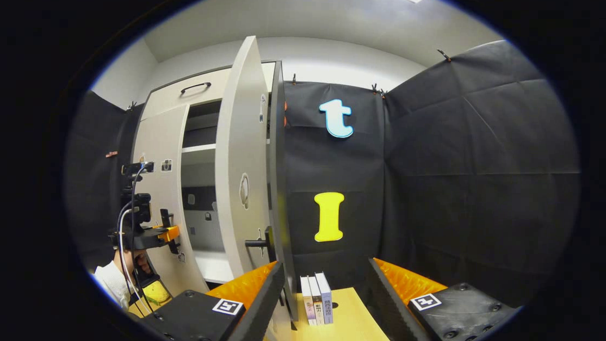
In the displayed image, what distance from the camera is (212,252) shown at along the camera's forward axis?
2.023 ft

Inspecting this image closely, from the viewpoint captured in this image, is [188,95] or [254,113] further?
[188,95]

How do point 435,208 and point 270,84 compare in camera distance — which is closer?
point 270,84

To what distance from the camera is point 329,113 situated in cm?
92.5

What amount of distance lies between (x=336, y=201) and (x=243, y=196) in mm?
737

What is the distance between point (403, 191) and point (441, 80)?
69.2 centimetres

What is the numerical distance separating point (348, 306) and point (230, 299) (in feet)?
2.455

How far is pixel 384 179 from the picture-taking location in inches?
37.30

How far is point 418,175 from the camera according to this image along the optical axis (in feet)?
2.274

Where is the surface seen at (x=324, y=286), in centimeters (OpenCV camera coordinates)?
(6.2, 44.8, 47.1)

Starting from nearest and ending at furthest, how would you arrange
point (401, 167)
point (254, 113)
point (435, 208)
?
point (254, 113) → point (435, 208) → point (401, 167)

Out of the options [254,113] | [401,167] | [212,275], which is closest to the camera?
[254,113]

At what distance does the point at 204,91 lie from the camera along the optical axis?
0.418 metres

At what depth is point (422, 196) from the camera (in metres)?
0.653

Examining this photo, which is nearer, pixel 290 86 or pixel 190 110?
pixel 190 110

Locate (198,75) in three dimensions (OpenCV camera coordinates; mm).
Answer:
(-358, -365, 422)

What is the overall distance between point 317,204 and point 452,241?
0.681 metres

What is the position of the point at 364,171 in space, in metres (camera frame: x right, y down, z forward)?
(0.345, 0.000, 0.936)

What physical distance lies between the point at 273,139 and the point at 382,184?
775mm

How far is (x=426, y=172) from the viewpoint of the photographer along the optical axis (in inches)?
25.17

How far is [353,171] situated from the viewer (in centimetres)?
92.5

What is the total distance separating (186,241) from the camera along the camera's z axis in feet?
0.864

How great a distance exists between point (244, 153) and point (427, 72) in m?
0.982
